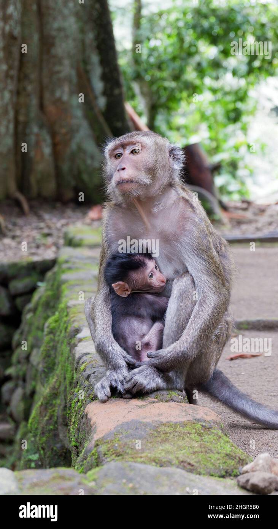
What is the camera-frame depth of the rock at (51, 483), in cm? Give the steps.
Opposite edges: (18, 486), (92, 486)
Physical size parallel to the image plane: about 26.0 cm
Size in the image = 92 - 18 = 74 px
Focal length: about 590 px
Depth = focal length * physical size / size in the image = 590 * 26.0 / 74 = 207.3 cm
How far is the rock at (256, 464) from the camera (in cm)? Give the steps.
Opposite edges: (241, 469), (272, 468)
Physical size parallel to the image plane: about 12.2 cm
Size in the image = sqrt((272 - 241)^2 + (469 - 468)^2) = 31 px
Depth = focal length * physical size / size in the image = 590 * 12.2 / 31 = 232.2 cm
